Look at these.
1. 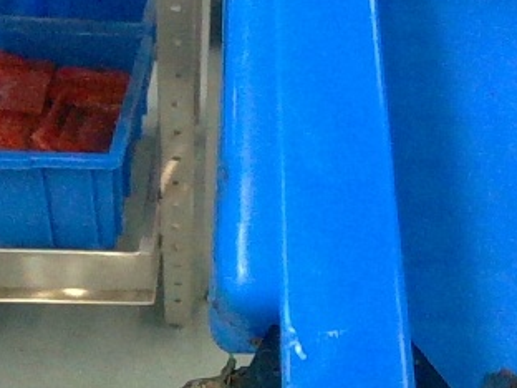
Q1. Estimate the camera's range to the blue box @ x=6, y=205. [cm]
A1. 92.0 centimeters

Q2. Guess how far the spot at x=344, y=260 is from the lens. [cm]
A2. 7.7 centimeters

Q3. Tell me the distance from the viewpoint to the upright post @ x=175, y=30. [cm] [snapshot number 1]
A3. 86.0 centimeters

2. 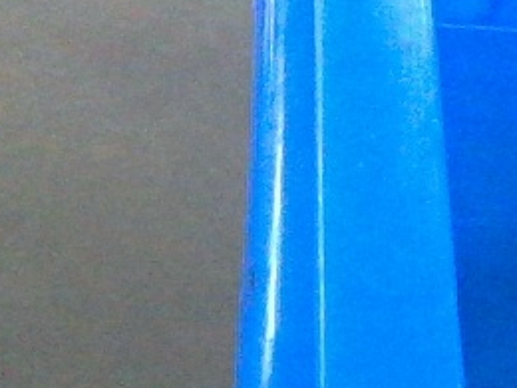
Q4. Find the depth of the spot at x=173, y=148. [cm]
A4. 61.6 centimeters

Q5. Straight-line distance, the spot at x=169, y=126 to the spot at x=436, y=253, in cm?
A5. 57.0 centimeters

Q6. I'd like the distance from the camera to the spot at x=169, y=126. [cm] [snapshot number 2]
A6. 64.3 centimeters

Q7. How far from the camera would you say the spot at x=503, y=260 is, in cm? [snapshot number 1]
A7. 24.5 centimeters

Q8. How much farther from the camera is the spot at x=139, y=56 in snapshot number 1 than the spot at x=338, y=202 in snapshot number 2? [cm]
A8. 102.4 centimeters

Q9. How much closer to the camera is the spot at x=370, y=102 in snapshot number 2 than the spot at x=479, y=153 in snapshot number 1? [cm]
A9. 16.9 centimeters

